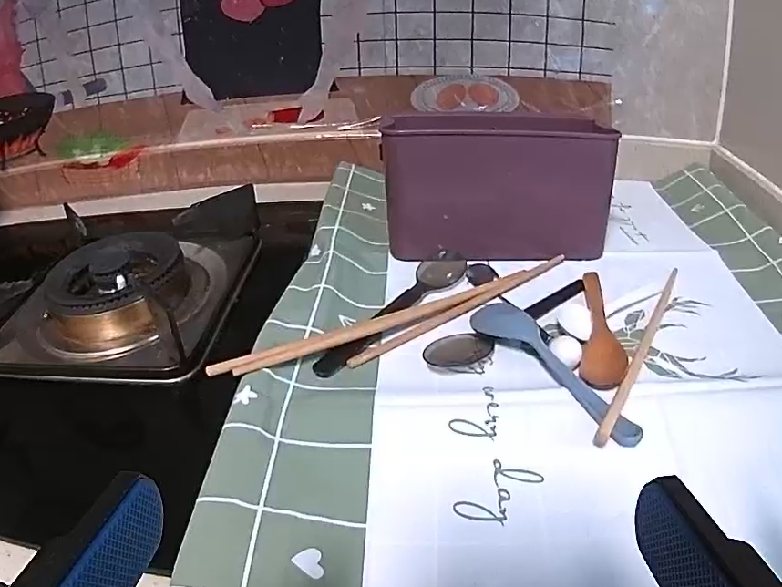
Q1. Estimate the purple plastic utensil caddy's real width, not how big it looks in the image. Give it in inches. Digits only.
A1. 7.1

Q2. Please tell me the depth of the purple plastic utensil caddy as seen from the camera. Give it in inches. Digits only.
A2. 16.5

